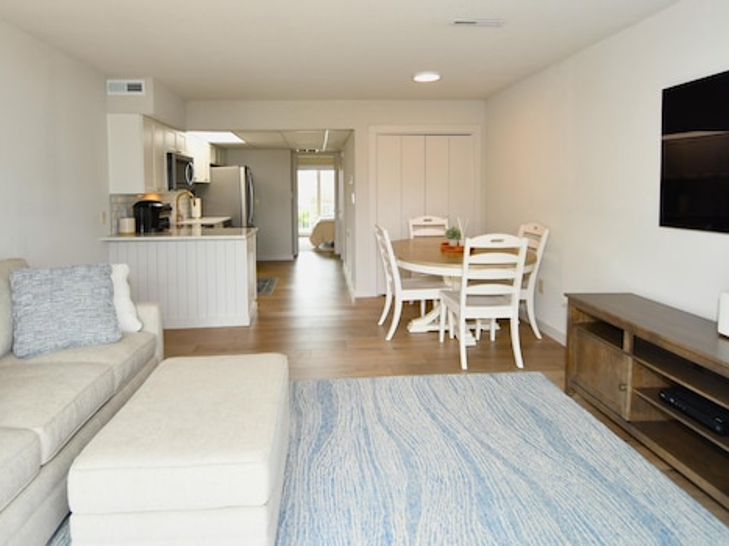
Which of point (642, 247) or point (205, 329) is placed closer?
point (642, 247)

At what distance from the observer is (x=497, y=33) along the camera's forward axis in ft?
12.3

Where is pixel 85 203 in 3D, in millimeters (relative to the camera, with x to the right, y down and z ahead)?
(-2116, -526, 4604)

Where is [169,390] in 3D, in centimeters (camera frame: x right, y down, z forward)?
(-76, 46, 236)

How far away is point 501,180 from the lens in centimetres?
602

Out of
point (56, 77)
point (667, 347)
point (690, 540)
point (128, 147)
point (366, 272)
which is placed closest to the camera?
point (690, 540)

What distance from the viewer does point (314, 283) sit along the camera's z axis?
7.93 metres

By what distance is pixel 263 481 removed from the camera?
1.80 meters

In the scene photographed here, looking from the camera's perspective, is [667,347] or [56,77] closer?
[667,347]

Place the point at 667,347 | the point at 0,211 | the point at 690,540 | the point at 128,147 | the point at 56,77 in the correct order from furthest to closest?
the point at 128,147, the point at 56,77, the point at 0,211, the point at 667,347, the point at 690,540

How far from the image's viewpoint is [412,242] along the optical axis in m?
5.67

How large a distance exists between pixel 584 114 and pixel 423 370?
6.79 feet

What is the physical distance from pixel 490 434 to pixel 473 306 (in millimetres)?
1345

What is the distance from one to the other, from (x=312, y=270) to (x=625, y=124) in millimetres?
6121

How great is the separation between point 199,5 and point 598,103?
2.54m

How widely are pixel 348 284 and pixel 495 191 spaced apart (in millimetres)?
2268

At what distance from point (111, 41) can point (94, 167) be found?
1211 millimetres

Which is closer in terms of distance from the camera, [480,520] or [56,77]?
[480,520]

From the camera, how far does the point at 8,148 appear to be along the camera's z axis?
3.45 metres

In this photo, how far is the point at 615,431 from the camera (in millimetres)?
2972

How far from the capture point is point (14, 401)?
6.99ft

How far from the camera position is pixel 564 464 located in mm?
2609

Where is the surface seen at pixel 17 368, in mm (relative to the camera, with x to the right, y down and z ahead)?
(-1463, 406, 2568)
